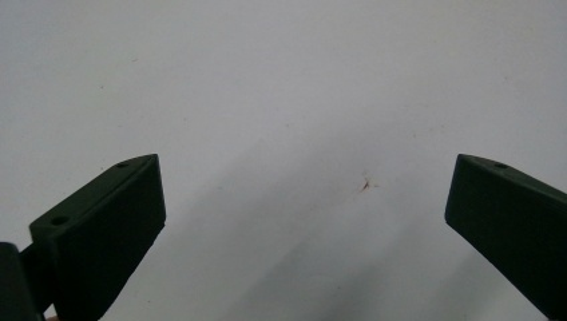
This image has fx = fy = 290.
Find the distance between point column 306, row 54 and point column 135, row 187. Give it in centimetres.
Approx. 14.5cm
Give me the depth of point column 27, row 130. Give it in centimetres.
Approx. 19.3cm
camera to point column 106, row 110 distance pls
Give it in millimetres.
Approx. 191mm
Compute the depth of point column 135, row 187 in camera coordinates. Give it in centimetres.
Approx. 7.7cm
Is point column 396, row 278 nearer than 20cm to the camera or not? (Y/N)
Y
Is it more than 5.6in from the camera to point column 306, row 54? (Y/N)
Y
